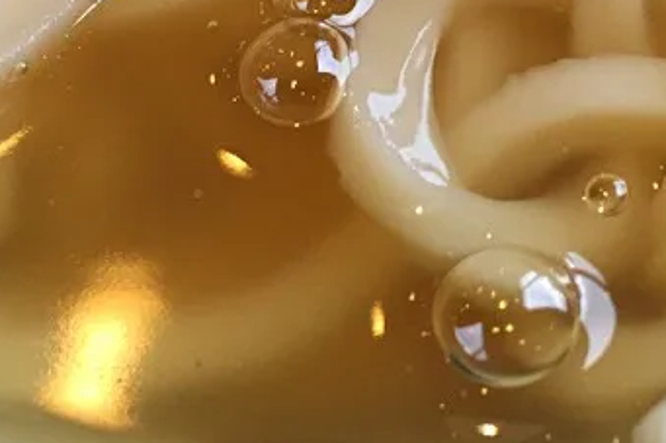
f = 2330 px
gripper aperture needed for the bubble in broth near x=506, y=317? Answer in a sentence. From the image, the width of the bubble in broth near x=506, y=317 is estimated at 0.5 inches.
